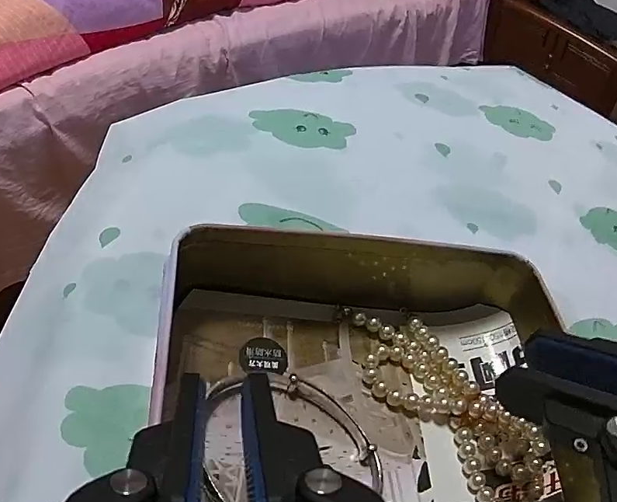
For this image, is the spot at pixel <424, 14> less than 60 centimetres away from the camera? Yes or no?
no
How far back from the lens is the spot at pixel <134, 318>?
approx. 18.4 centimetres
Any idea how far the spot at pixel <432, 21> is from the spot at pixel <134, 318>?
approx. 130.6 centimetres
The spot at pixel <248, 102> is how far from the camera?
approx. 30.9 centimetres
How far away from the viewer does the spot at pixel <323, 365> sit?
approx. 18.5 centimetres
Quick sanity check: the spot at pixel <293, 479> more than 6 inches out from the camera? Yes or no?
no
